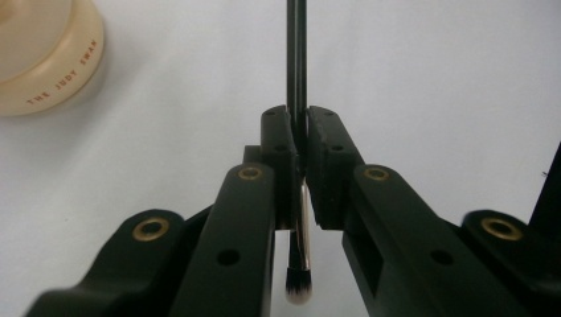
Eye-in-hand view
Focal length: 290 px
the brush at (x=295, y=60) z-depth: 11.2 cm
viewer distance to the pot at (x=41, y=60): 15.2 cm
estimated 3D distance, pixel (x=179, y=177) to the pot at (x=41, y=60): 9.5 cm
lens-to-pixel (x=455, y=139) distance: 19.5 cm
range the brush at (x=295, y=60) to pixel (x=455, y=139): 14.3 cm
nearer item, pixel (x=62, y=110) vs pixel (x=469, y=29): Pixel (x=62, y=110)
